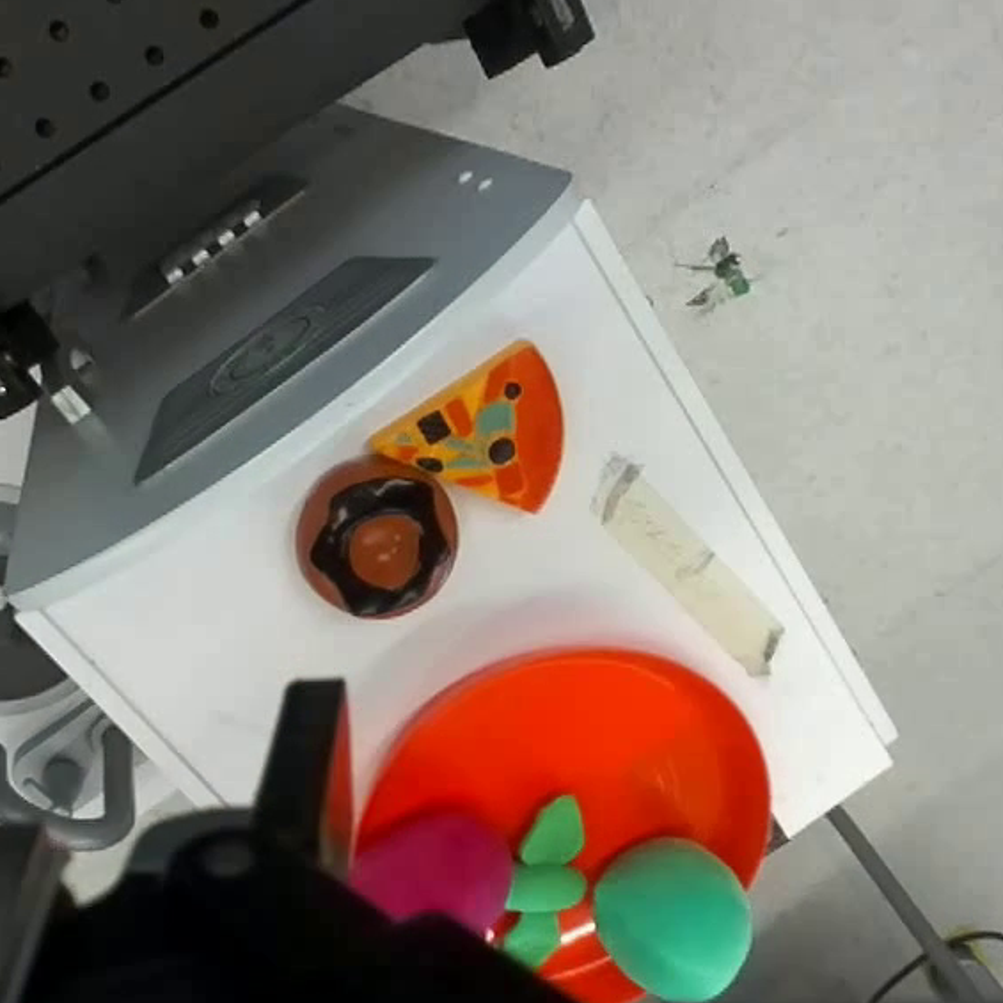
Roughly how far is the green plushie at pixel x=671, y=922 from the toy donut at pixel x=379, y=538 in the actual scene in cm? 20.3
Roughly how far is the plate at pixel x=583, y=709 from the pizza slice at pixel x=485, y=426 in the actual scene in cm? 13.5
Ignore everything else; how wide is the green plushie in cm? 6.8
